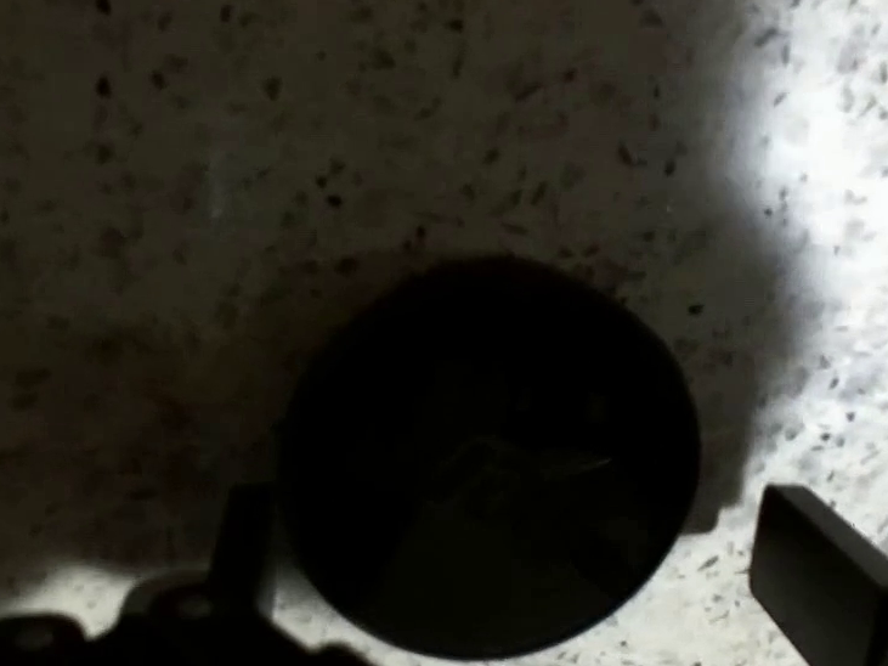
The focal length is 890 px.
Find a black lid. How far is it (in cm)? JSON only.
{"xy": [482, 462], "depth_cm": 15.7}
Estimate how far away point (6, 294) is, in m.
0.151
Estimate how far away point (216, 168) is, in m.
0.145
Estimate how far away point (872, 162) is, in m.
0.153
